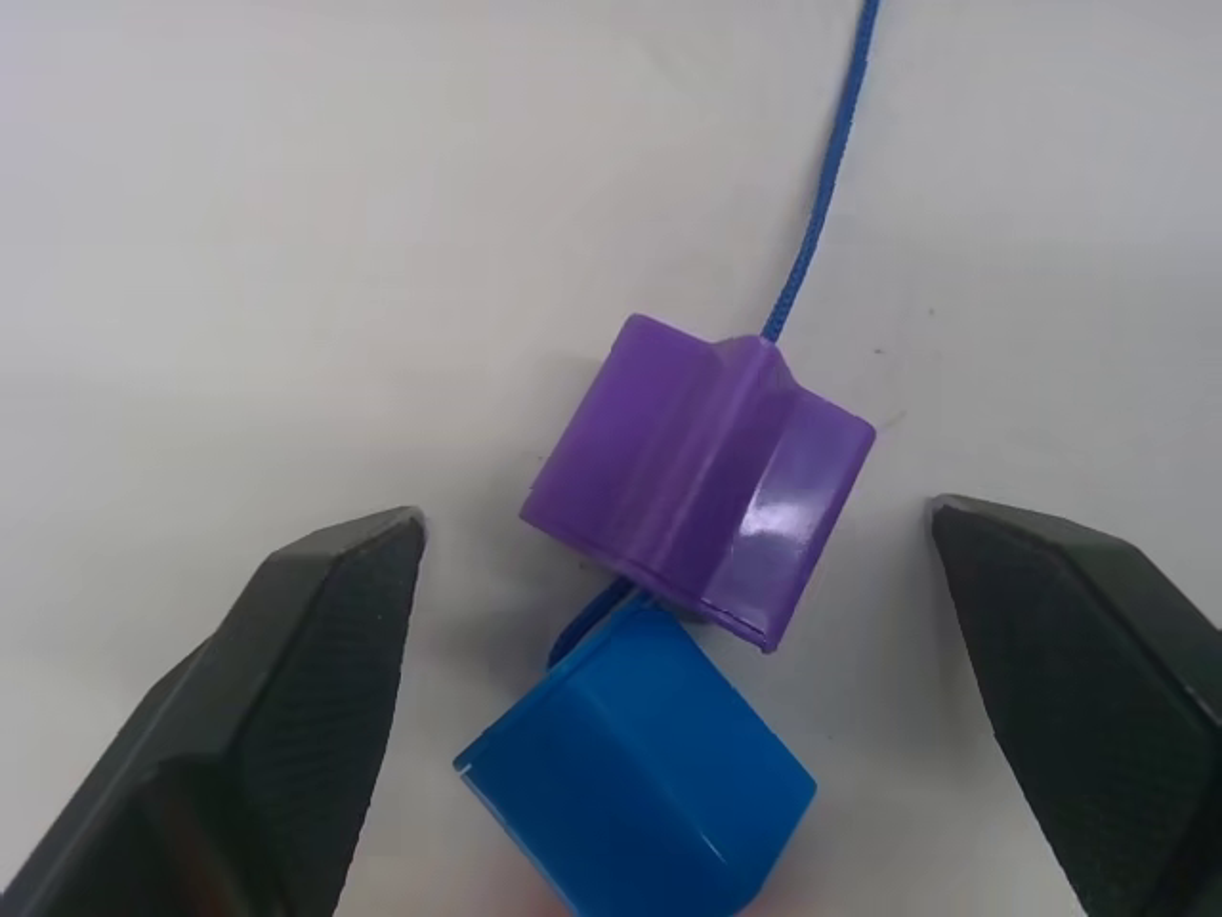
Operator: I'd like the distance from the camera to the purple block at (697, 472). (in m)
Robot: 0.078 m.
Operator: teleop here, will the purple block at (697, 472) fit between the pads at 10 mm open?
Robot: No.
